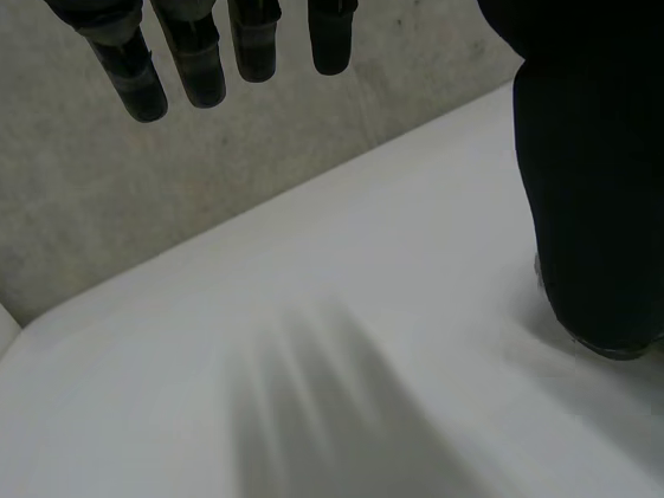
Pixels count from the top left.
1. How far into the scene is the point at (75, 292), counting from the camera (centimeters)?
66.1 centimetres
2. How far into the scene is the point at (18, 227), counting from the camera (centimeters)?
61.7 centimetres
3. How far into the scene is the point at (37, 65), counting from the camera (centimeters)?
56.7 centimetres
